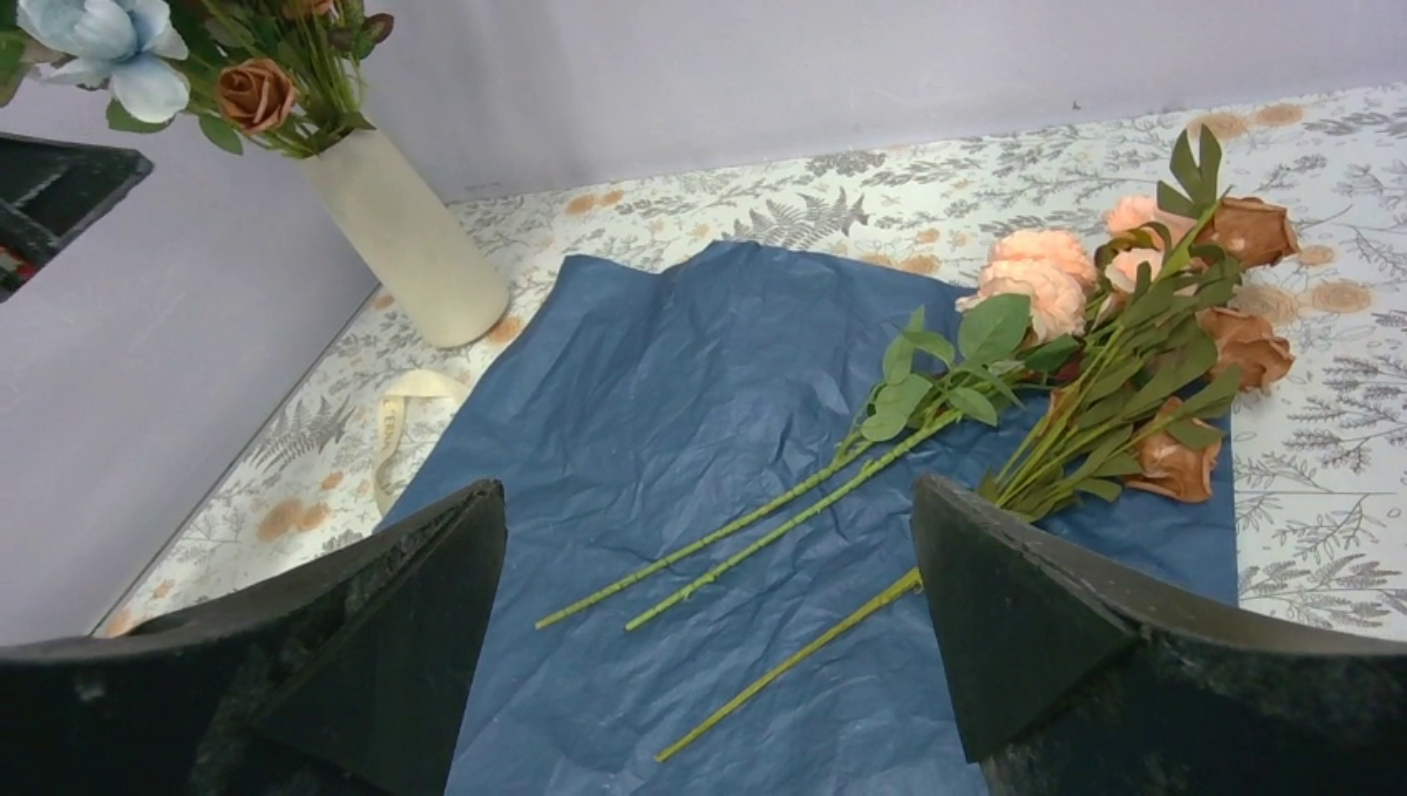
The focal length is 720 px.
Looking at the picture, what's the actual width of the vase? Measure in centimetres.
About 8.6 cm
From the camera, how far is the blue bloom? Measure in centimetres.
About 39.2 cm
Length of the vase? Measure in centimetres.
About 20.8 cm
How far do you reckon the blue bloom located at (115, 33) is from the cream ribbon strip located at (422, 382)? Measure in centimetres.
About 35.8 cm
